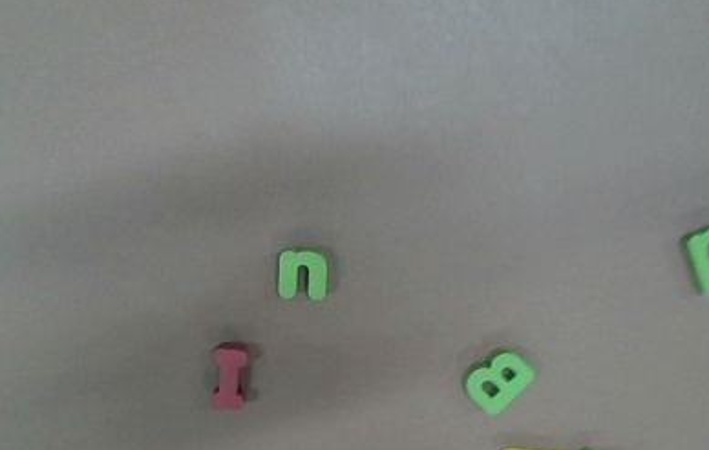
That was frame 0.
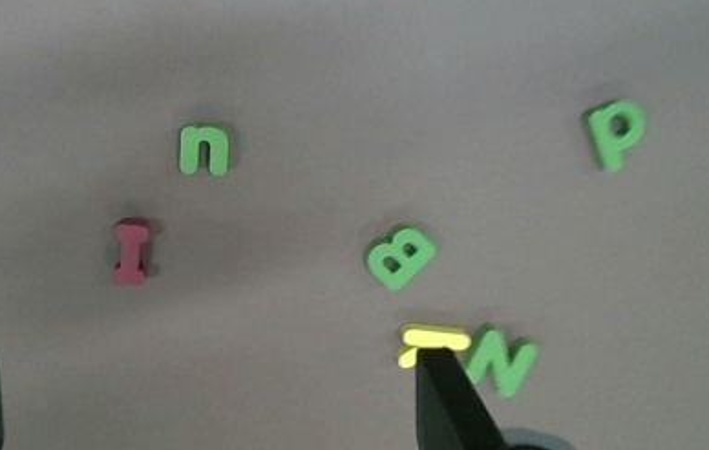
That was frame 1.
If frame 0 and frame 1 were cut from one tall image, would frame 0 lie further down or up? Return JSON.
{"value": "up"}
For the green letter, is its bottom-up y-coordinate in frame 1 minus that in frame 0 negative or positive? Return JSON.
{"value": "positive"}
